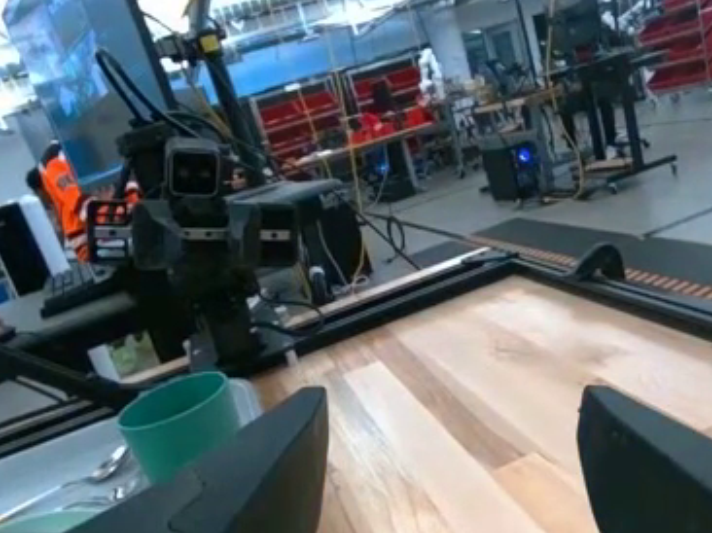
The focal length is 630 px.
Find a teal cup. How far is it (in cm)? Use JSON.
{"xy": [179, 419], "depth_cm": 41.1}
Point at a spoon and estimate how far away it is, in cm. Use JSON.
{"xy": [109, 465], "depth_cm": 58.7}
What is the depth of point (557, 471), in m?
0.420
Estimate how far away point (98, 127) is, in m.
1.313
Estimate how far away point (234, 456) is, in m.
0.079
